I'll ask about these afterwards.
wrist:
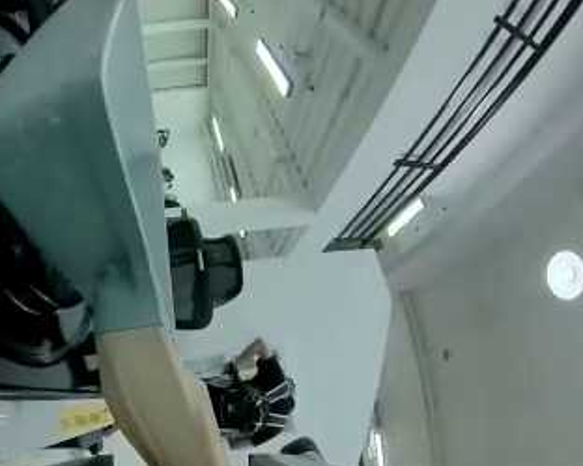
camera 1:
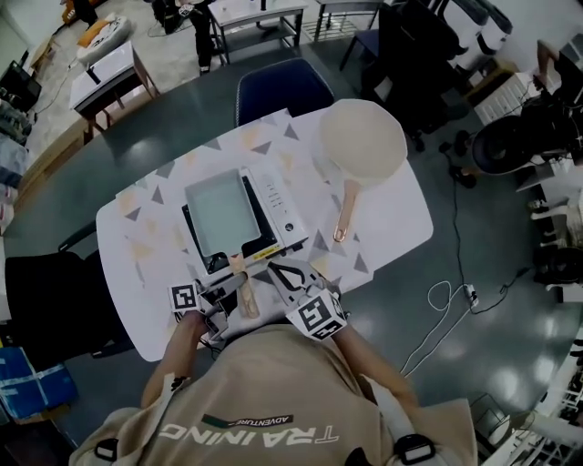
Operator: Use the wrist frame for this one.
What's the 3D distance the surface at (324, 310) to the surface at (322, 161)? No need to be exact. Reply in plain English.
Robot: About 1.8 meters, straight-line.
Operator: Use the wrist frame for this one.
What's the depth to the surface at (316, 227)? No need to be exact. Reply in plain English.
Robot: Somewhere near 3.3 meters.
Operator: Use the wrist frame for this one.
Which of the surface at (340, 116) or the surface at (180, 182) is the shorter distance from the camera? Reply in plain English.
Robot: The surface at (340, 116), I think.
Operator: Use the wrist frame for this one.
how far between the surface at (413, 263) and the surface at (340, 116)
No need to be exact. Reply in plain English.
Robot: The distance is about 3.2 meters.
